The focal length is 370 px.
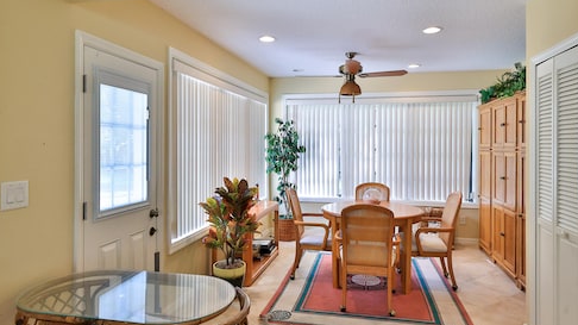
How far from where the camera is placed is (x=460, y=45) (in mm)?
3839

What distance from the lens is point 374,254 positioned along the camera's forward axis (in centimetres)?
316

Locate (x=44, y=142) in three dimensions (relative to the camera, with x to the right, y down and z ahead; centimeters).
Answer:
(-128, -11, 194)

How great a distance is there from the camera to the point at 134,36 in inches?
103

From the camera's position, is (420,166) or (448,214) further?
(420,166)

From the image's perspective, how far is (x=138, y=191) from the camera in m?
2.71

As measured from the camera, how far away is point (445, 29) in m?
3.30

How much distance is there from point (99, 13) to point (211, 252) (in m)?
2.42

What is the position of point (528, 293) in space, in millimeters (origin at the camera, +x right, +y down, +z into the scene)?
(1769, 962, 2708)

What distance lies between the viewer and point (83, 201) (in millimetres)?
2197

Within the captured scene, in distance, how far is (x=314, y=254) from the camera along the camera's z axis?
15.9 ft

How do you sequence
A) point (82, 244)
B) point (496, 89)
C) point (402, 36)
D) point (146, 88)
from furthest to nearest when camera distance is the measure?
point (496, 89), point (402, 36), point (146, 88), point (82, 244)

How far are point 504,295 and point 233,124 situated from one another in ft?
11.3

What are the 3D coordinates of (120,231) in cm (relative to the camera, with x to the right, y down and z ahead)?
(-114, 47, 252)

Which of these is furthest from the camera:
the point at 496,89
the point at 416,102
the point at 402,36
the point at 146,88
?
the point at 416,102

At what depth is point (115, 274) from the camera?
2099mm

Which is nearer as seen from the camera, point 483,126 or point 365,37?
point 365,37

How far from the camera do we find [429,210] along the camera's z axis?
5.32 m

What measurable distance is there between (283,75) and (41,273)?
4424mm

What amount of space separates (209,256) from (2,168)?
7.69 ft

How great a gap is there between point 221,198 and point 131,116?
1.16m

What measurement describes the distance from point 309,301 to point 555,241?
2013mm

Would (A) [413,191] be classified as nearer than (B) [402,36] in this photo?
No
